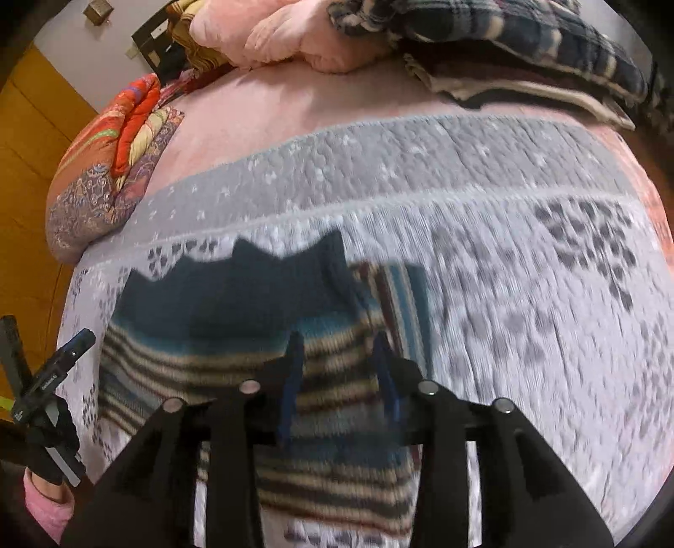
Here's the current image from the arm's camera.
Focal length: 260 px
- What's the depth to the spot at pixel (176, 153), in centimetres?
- 52.9 centimetres
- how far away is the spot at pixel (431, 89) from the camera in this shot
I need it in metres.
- 0.309 metres
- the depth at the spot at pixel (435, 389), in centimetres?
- 7.8 centimetres
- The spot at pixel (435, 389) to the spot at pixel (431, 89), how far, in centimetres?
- 41.8 centimetres
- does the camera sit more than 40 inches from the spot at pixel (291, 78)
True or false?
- false
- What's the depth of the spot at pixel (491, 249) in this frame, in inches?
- 8.8 inches
